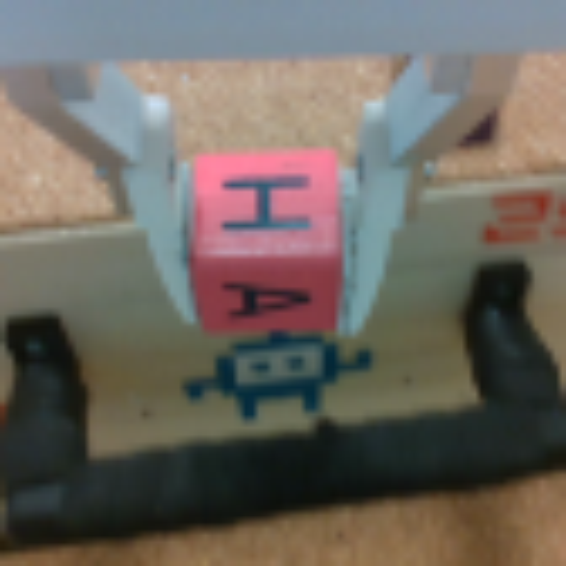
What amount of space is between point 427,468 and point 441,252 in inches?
3.41

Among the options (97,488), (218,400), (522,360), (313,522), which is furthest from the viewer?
(313,522)

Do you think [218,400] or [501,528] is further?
[501,528]

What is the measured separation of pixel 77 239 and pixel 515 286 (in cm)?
17.7

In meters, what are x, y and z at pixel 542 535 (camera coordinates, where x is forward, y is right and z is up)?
(0.405, 0.142, -0.142)

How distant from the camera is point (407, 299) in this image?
1.023 feet

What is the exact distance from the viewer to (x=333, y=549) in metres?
0.392

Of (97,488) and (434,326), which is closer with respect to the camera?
(97,488)

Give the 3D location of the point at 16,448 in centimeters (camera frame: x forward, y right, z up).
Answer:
(26.8, -10.2, -6.2)

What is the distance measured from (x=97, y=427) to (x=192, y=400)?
2.02 inches

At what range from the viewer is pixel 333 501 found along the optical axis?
0.862ft

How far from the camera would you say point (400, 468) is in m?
0.259

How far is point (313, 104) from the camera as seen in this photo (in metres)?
0.296

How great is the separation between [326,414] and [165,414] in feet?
0.276

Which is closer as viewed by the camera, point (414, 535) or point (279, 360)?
point (279, 360)

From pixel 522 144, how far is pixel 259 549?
0.827ft

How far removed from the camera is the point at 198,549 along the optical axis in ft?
1.272

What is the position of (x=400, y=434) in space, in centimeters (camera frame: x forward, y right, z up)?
(26.4, 4.1, -5.6)

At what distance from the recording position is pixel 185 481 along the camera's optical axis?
0.838ft

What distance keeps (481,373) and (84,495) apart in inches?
6.73

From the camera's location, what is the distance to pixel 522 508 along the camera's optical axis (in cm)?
41.2

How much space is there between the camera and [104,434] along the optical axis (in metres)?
0.364

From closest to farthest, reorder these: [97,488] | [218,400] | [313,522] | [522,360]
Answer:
[97,488], [522,360], [218,400], [313,522]
